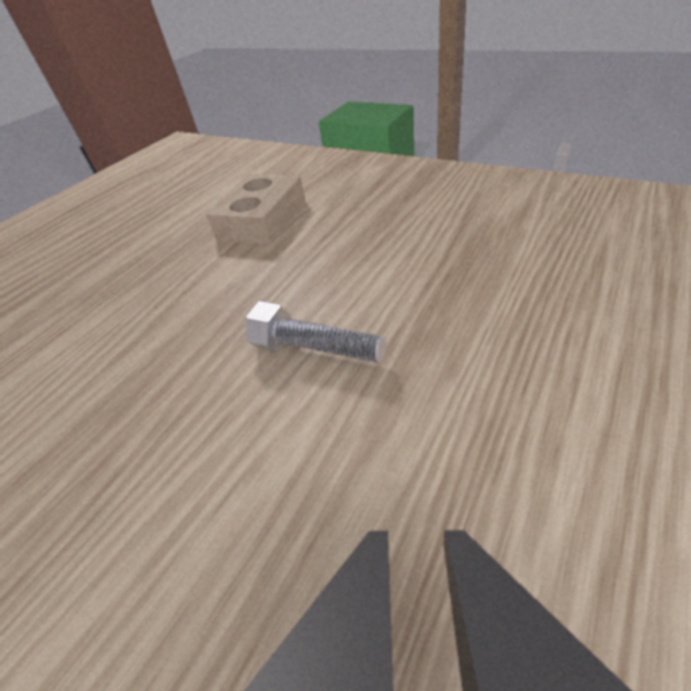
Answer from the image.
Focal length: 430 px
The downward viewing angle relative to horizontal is 43°.
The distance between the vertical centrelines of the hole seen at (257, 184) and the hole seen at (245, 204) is 36mm.
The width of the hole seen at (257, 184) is 26mm.
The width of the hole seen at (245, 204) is 26mm.
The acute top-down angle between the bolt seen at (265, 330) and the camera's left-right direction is 23°.
